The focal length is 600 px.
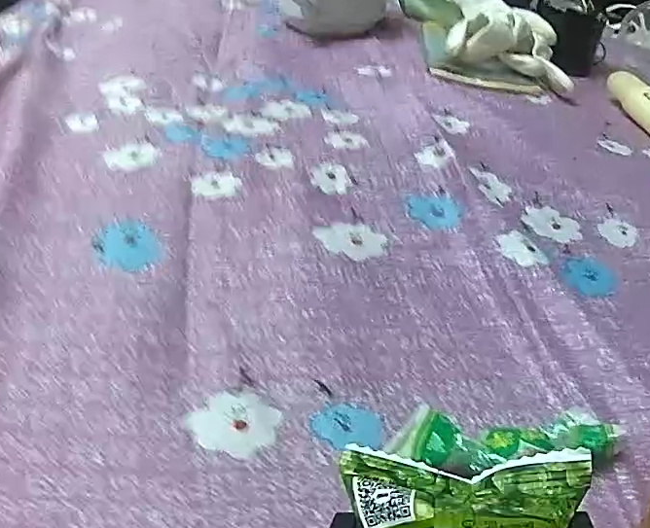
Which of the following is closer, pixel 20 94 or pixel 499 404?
pixel 499 404

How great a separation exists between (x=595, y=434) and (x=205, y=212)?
0.167 metres

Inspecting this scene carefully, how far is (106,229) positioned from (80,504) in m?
0.117

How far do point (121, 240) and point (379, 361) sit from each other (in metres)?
0.111

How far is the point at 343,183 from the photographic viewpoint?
0.262 meters

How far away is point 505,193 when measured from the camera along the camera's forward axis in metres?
0.268

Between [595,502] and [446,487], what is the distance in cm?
7.3

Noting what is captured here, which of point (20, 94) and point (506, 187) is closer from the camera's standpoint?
point (506, 187)

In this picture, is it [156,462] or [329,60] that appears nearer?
[156,462]

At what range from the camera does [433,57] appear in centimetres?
40.1

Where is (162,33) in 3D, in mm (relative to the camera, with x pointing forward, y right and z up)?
(421, -128, 175)

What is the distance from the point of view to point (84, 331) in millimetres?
186

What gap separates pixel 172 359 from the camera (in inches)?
7.16

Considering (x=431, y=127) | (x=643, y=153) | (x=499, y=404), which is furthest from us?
(x=643, y=153)

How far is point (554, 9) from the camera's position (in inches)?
16.37

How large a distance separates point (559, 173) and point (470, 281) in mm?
106

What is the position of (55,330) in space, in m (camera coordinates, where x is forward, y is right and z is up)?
(0.184, -0.090, -0.018)

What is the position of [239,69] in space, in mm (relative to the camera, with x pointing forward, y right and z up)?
(367, -58, 124)

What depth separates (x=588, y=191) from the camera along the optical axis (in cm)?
27.7

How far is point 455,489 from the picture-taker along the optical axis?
0.338 ft

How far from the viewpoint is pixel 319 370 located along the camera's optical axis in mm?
182

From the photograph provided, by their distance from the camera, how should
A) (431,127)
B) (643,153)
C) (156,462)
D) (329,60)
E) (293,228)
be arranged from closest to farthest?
(156,462) → (293,228) → (431,127) → (643,153) → (329,60)

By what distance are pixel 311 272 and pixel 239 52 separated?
0.786 ft
